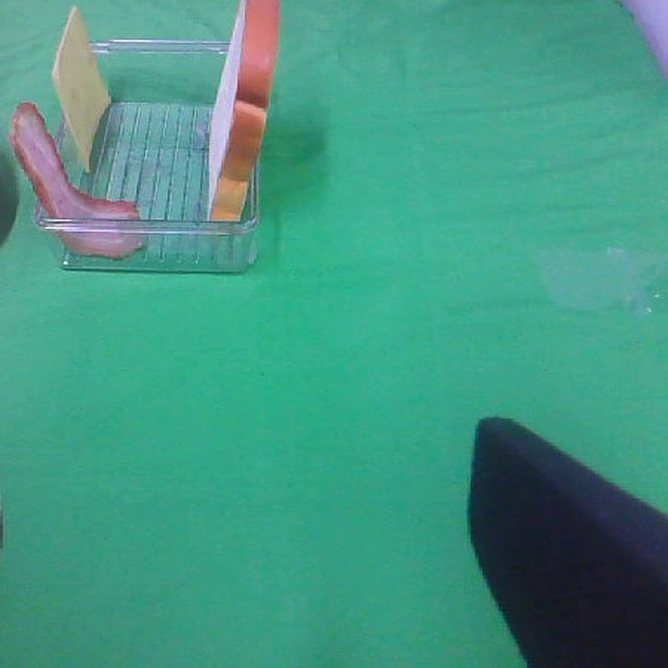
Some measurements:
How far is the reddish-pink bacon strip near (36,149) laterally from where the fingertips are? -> 10.3 cm to the left.
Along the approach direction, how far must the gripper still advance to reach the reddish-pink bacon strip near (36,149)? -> The reddish-pink bacon strip near (36,149): 33.4 cm.
